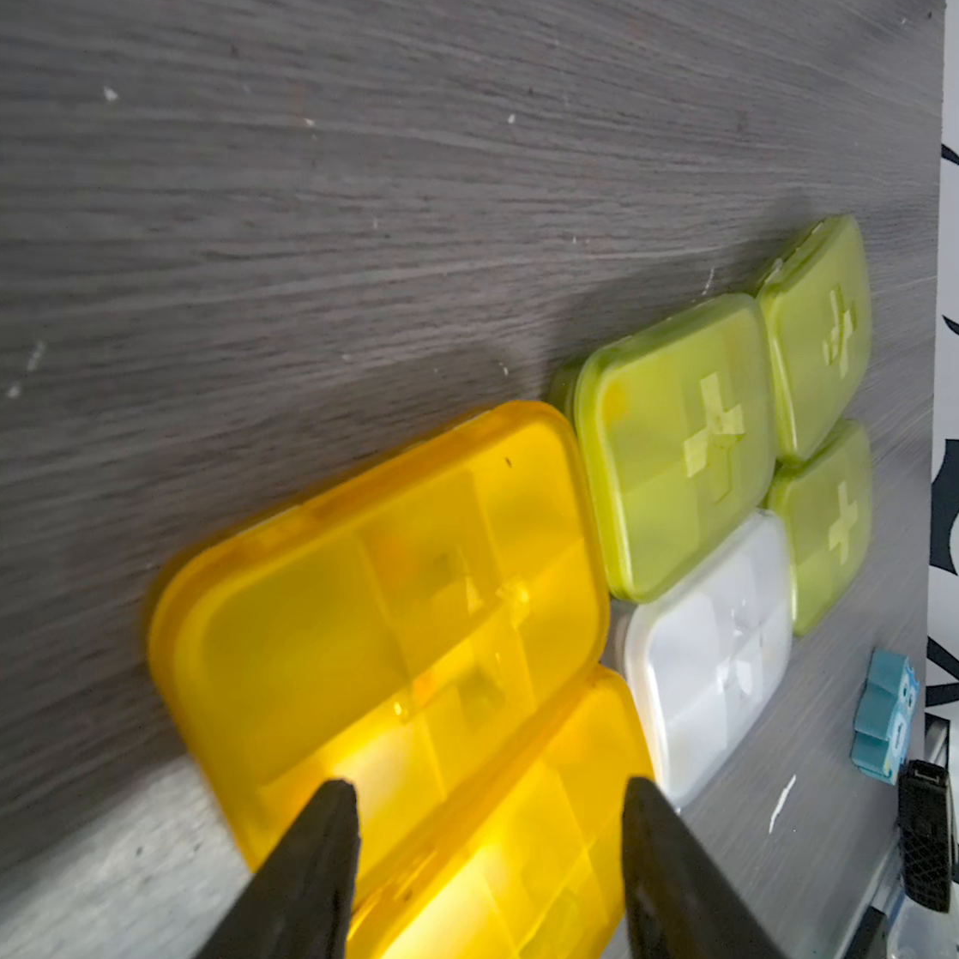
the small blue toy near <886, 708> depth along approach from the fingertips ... 203 millimetres.
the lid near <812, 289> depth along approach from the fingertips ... 164 millimetres.
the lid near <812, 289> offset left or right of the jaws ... 128 millimetres right.
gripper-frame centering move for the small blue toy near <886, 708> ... 260 millimetres right; 190 millimetres down.
